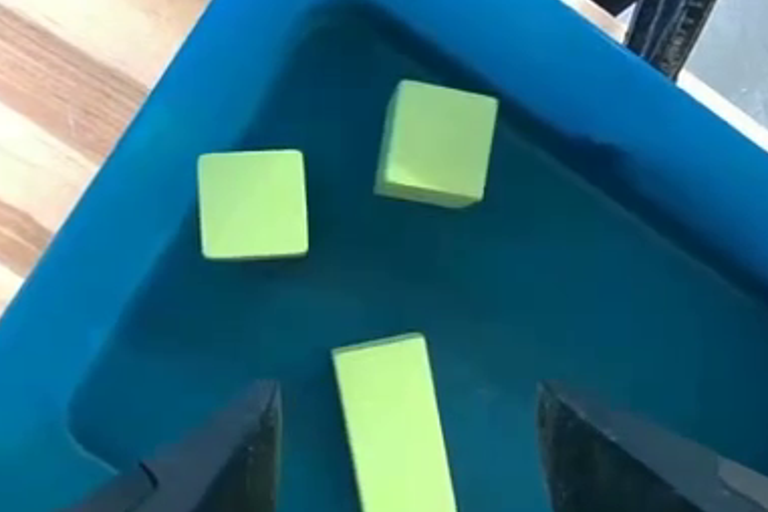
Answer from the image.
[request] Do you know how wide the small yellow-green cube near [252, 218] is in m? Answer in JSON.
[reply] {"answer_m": 0.030}
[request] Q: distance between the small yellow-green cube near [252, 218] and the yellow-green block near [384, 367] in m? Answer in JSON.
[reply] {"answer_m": 0.060}
